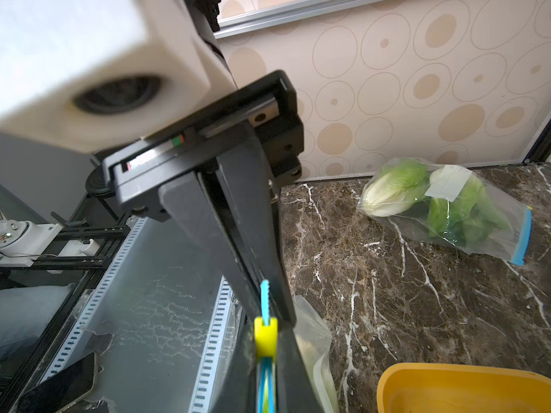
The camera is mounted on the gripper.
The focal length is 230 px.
How far away does the slider at (x=266, y=338) sit from the point where this was shot, in metres? -> It's roughly 0.085 meters from the lens.
Ranking the point at (x=484, y=359) and the point at (x=121, y=357) by distance from the camera, which comes out farther? -> That's the point at (x=121, y=357).
Between the point at (x=425, y=144) and the point at (x=168, y=284), which is further from where the shot was taken? -> The point at (x=425, y=144) is further.
Which one is less deep in the scene, the point at (x=279, y=155) or the point at (x=399, y=30)? -> The point at (x=279, y=155), it seems.
Tell me the distance from the camera to the point at (x=345, y=170). (in metres) -> It's roughly 0.798 meters from the lens.
Please give distance of the slider at (x=266, y=338) from the point at (x=425, y=144). (in metres) -> Around 0.799 meters.
